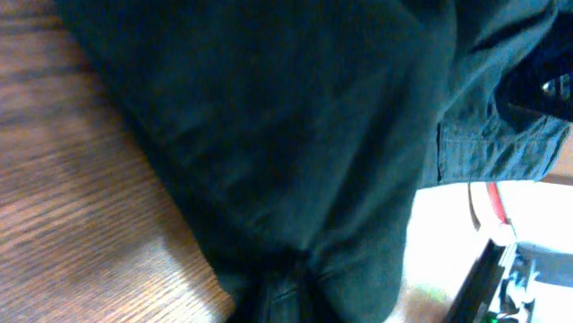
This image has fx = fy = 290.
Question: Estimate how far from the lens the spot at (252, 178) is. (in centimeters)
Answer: 11.8 cm.

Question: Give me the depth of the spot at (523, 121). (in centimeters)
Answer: 28.6 cm.

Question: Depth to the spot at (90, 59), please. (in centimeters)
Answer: 8.3 cm.

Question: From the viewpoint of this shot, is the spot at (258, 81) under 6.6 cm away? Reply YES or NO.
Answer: NO.

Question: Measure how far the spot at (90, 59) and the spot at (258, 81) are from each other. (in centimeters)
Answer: 5.5 cm.

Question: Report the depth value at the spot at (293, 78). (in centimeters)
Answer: 12.1 cm.

